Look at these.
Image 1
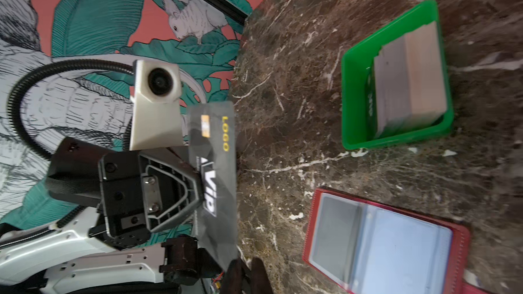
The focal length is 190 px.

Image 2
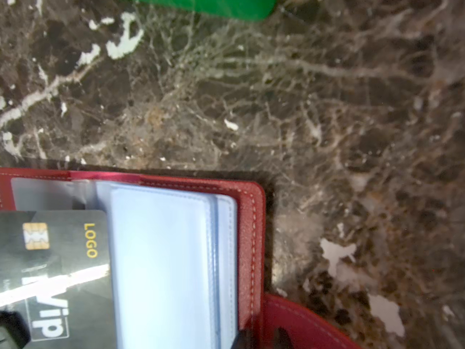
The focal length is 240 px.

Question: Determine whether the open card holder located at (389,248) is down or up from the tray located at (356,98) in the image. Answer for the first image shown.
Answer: down

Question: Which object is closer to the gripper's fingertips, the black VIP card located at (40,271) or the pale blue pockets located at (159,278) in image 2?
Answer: the pale blue pockets

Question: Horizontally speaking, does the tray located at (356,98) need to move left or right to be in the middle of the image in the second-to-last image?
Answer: left

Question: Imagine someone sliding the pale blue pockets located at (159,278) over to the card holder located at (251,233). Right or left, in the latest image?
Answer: right

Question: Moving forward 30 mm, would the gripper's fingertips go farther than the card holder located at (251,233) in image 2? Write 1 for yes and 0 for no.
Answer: 1

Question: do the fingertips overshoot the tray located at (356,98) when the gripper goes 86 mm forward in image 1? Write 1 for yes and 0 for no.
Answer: 0

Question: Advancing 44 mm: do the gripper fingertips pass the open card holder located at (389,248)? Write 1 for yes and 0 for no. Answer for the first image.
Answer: 0

